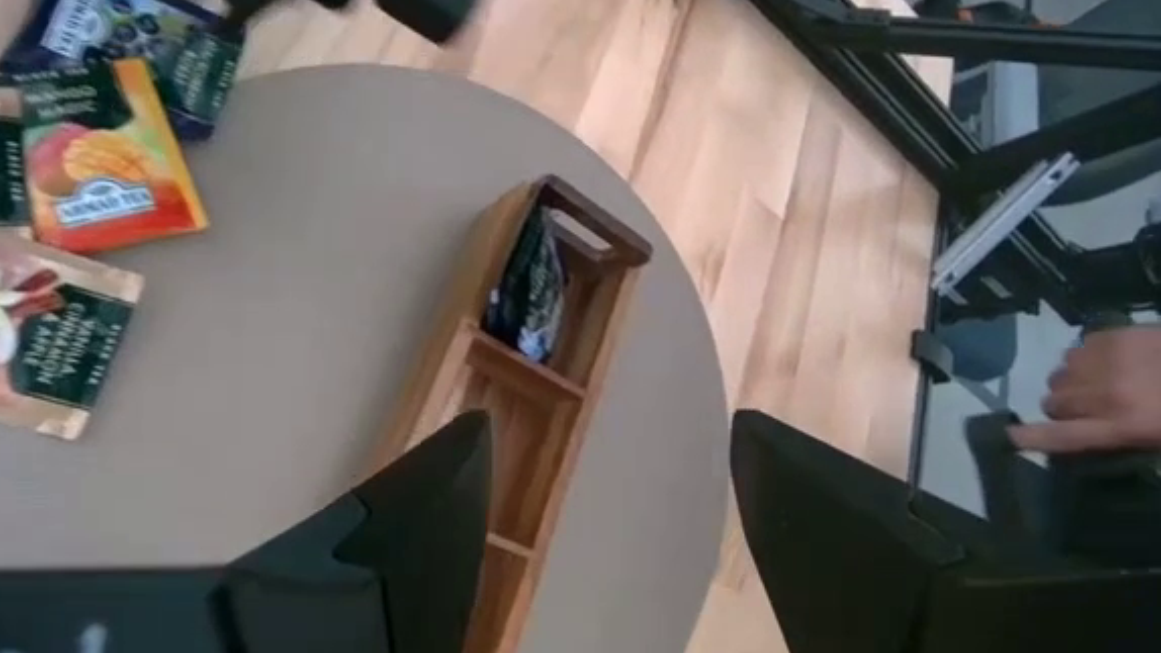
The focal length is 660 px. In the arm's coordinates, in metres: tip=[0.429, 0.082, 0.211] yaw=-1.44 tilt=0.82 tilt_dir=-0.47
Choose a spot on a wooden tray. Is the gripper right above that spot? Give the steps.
Wooden tray: pixel (520, 397)
Going straight down, the gripper lands at: (324, 496)
Offset right in the image ≈ 0.091 m
Offset up in the image ≈ 0.053 m
Image right, in the arm's axes = (cos(yaw), sin(yaw)) = (cos(-1.44), sin(-1.44)) = (0.130, -0.991)
Image up, in the arm's axes = (-sin(yaw), cos(yaw)) = (0.991, 0.130)
Move = offset right * image right + offset up * image up = 0.091 * (0.130, -0.991) + 0.053 * (0.991, 0.130) = (0.064, -0.083) m
New position = tip + move = (0.429, 0.082) + (0.064, -0.083) = (0.493, -0.001) m
Distance to move = sqrt(0.064^2 + (-0.083)^2) = 0.105 m
Lined up (within 0.02 m)? 0.105 >= 0.02, so no
